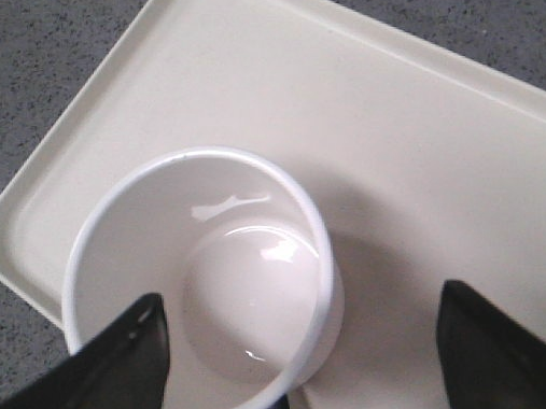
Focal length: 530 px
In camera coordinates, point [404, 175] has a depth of 263 millimeters.
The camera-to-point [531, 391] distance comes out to 73 millimeters.
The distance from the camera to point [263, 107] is 291 millimeters.
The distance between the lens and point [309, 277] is 258 millimeters.
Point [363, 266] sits 255 millimeters from the camera.
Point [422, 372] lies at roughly 236 millimeters from the camera.
